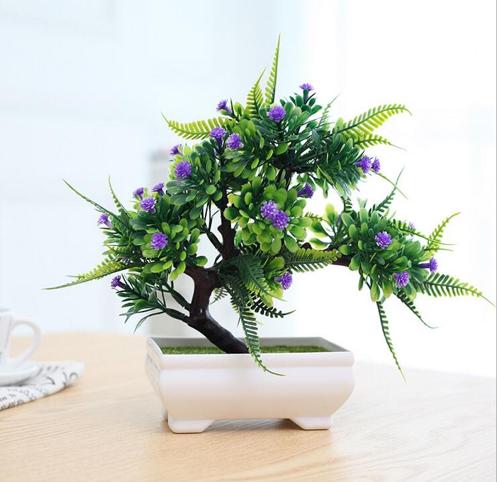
**Question:** Looking at the picture, what's the actual width of the artificial bonsai plant (mm)? Answer in a sentence.
**Answer:** Side to side, the width of the artificial bonsai plant is about 251 millimetres.

**Question:** What's the distance to the white ceramic pot from the camera position (mm)? Answer in a sentence.
**Answer:** The white ceramic pot sits 630 millimetres from the camera.

**Question:** Length of the white ceramic pot (longest side) (mm)? Answer in a sentence.
**Answer:** Judging from the image, the white ceramic pot is about 128 millimetres long.

**Question:** How far would I have to move to get from the fern-like leaf @ (97, 272) to the plant stem @ (203, 313) in a straight line (mm)? Answer in a sentence.
**Answer:** The real-world distance between the fern-like leaf @ (97, 272) and the plant stem @ (203, 313) is approximately 79 millimetres.

**Question:** the plant stem how wide
Use mm. Answer in a sentence.
**Answer:** The plant stem is approximately 17 millimetres in width.

